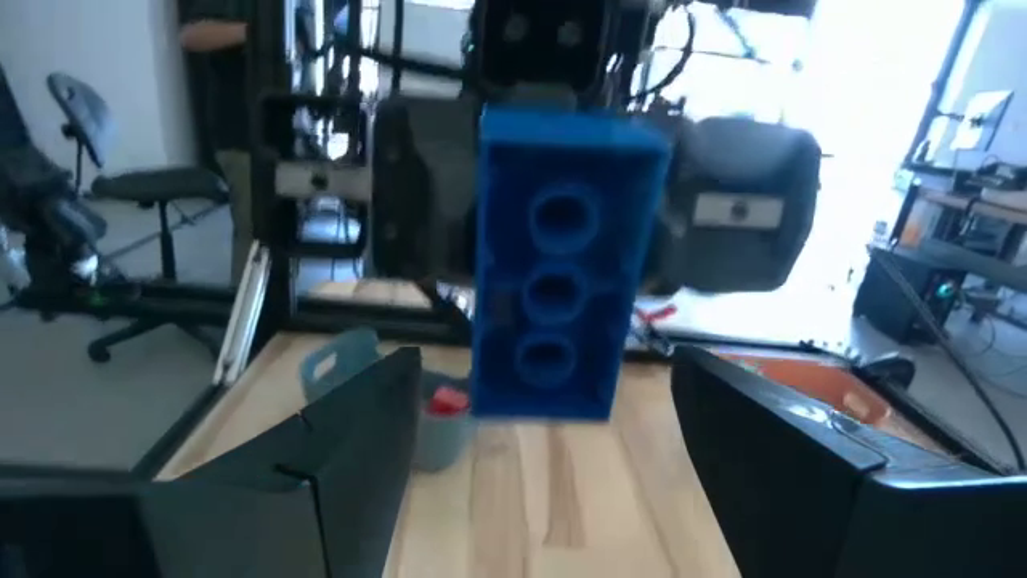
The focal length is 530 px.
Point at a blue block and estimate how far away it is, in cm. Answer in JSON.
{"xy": [572, 167], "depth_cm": 8.7}
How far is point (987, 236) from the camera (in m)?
2.977
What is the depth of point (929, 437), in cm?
55.2
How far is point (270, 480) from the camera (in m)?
0.057
